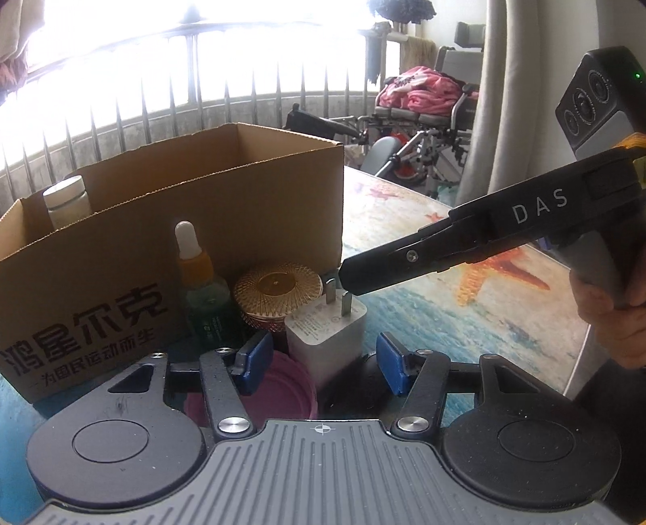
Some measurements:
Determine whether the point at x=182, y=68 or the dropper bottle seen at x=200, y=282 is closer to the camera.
The dropper bottle seen at x=200, y=282
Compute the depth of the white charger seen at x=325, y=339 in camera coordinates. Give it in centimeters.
13.6 centimeters
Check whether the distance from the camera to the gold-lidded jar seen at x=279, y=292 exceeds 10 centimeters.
Yep
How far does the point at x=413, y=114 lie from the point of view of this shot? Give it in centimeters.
103.4 centimeters
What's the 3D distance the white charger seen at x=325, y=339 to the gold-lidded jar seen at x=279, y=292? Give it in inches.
2.1 inches
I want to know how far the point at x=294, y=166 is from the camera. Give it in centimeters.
19.2 centimeters
